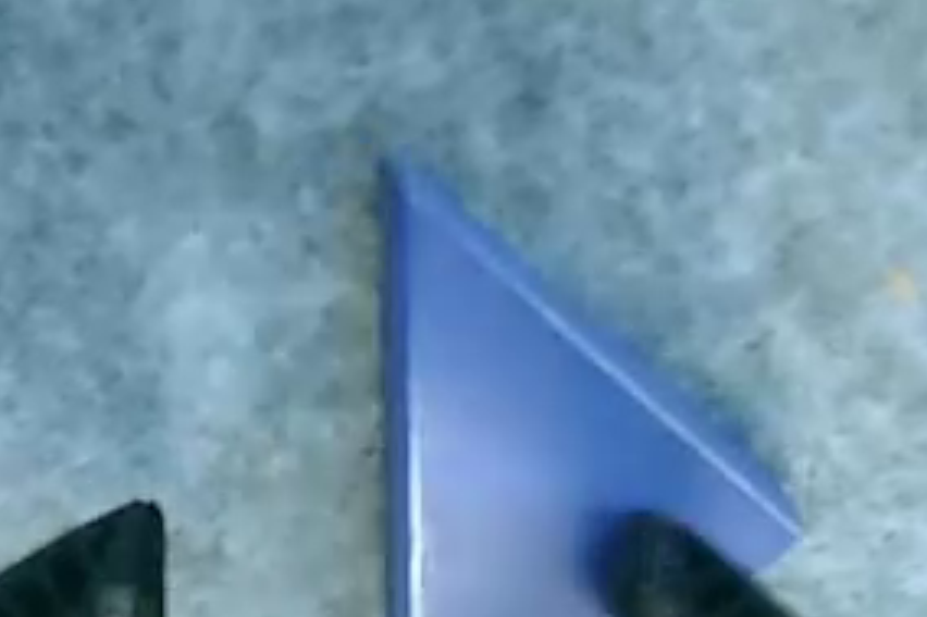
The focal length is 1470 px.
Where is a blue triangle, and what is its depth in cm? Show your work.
Pixel: (536, 435)
Edges: (390, 509), (791, 504)
Size in pixels = sqrt((791 - 390)**2 + (509 - 504)**2) = 401 px
Actual size ~ 3.1 cm
Depth = focal length * actual size / size in pixels = 1470 * 3.1 / 401 = 11.4 cm
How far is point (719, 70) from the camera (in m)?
0.102
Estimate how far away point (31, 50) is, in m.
0.103
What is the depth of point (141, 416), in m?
0.116
